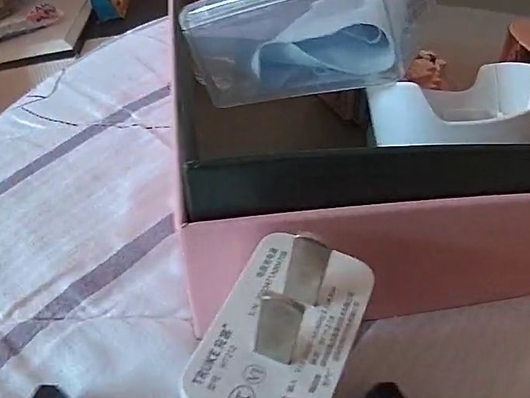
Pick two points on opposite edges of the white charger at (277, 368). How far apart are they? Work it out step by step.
Physical size ≈ 2.3 cm
Edge pixels: (205, 334), (333, 395)
Size in pixels = sqrt((333 - 205)^2 + (395 - 334)^2) = 142 px
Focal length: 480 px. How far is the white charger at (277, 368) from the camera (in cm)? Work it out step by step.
Depth = focal length * physical size / size in pixels = 480 * 2.3 / 142 = 7.8 cm
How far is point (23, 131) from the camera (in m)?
0.197
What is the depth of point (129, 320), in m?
0.133
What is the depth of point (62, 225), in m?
0.157
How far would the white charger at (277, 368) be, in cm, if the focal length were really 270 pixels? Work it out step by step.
Depth = focal length * physical size / size in pixels = 270 * 2.3 / 142 = 4.4 cm
